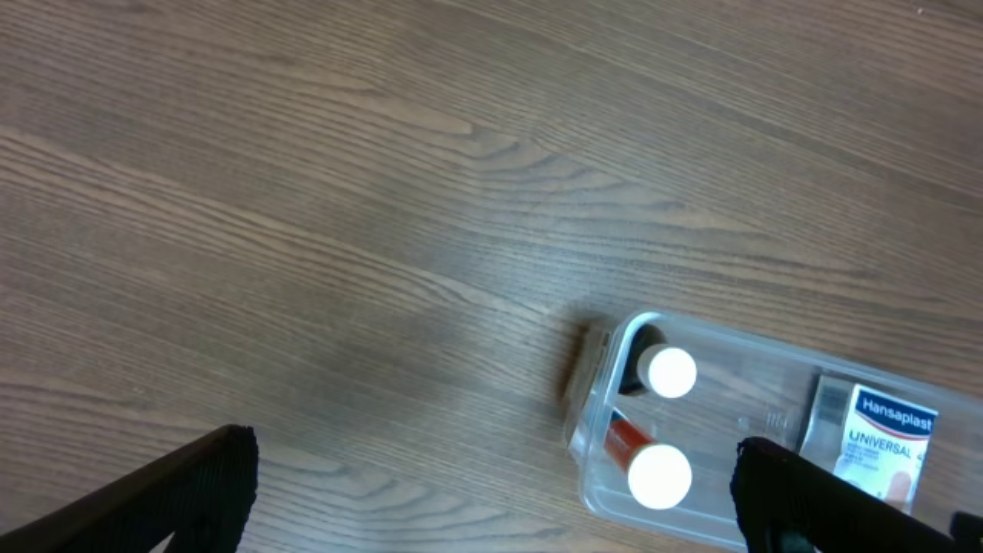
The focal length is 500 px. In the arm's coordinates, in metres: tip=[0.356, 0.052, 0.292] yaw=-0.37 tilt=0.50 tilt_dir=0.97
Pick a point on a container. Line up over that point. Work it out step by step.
Container: at (748, 398)
Spot straight below the gripper: (445, 333)
Error right in the image ≈ 0.255 m
Error up in the image ≈ -0.055 m
Image right, in the arm's axes = (cos(yaw), sin(yaw)) = (cos(-0.37), sin(-0.37)) = (0.932, -0.362)
Image up, in the arm's axes = (-sin(yaw), cos(yaw)) = (0.362, 0.932)
Move = error right * image right + error up * image up = 0.255 * (0.932, -0.362) + (-0.055) * (0.362, 0.932) = (0.218, -0.144) m
Target = tip + move = (0.356, 0.052) + (0.218, -0.144) = (0.574, -0.092) m
Length of the move = sqrt(0.218^2 + (-0.144)^2) = 0.261 m
Lined up to begin with (within 0.02 m)? 0.261 >= 0.02, so no
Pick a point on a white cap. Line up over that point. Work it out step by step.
White cap: at (667, 366)
Spot straight below the gripper: (445, 333)
Error right in the image ≈ 0.127 m
Error up in the image ≈ -0.011 m
Image right, in the arm's axes = (cos(yaw), sin(yaw)) = (cos(-0.37), sin(-0.37)) = (0.932, -0.362)
Image up, in the arm's axes = (-sin(yaw), cos(yaw)) = (0.362, 0.932)
Move = error right * image right + error up * image up = 0.127 * (0.932, -0.362) + (-0.011) * (0.362, 0.932) = (0.114, -0.056) m
Target = tip + move = (0.356, 0.052) + (0.114, -0.056) = (0.470, -0.004) m
Length of the move = sqrt(0.114^2 + (-0.056)^2) = 0.127 m
Lined up to begin with (within 0.02 m)? 0.127 >= 0.02, so no
